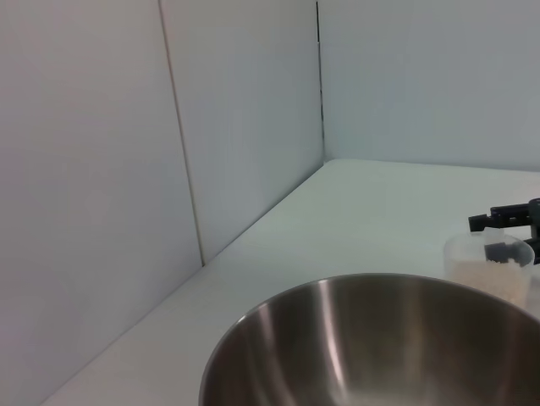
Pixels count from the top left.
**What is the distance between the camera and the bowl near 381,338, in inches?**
15.2 in.

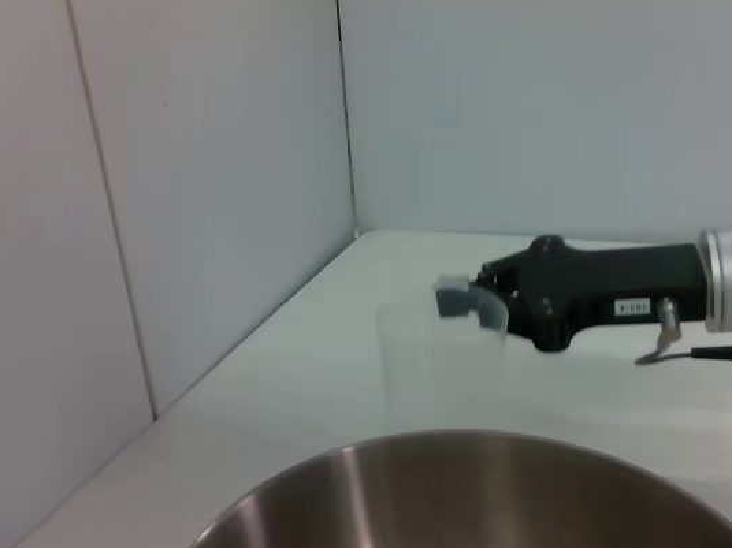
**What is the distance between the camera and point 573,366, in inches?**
23.7 in.

